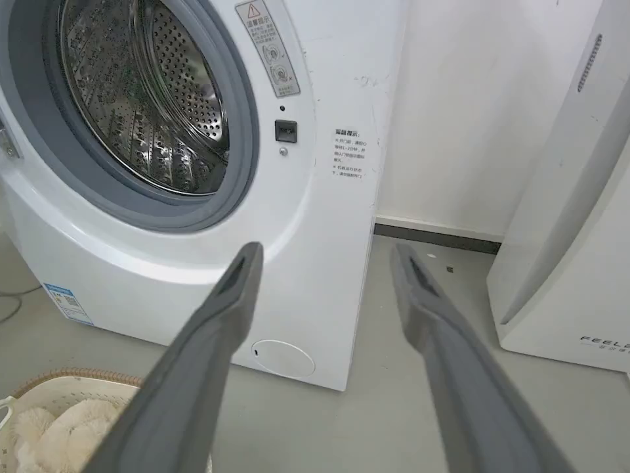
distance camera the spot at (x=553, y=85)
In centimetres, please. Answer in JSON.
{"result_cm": 64.8}
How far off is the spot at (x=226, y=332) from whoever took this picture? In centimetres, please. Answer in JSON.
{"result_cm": 8.1}
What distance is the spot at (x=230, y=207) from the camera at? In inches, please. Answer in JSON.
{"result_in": 16.1}
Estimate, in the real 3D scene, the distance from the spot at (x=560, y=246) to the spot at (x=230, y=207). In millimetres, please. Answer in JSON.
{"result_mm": 530}
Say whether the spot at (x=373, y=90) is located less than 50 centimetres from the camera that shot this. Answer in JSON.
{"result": true}
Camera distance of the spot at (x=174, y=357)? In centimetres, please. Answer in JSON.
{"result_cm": 7.0}
